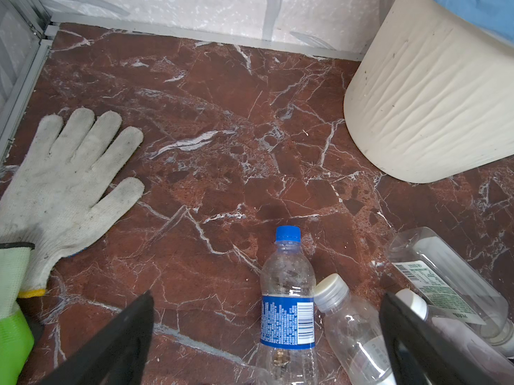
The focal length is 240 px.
If this photo were flipped left-to-right, on which side would the white glove appear, left or right?
(A) right (B) left
Answer:
(A) right
If the image is cropped to the columns between its right edge and the white glove's center, is the bottle near (285, 356)'s center inside the crop?
(A) yes (B) no
Answer:
(A) yes
Suppose the image is rotated 180 degrees. Which of the bottle near (285, 356) or the white glove would end up nearer the bottom edge?
(A) the white glove (B) the bottle
Answer:
(A) the white glove
